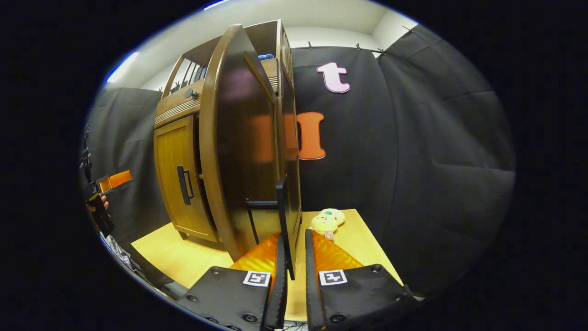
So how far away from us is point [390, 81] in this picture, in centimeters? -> 68.5 cm
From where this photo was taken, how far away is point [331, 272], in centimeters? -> 6.2 cm
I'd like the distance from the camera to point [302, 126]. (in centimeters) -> 88.4 cm
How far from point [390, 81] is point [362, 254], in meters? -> 1.162 m
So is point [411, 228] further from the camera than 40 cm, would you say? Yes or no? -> yes
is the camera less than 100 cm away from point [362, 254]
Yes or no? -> yes
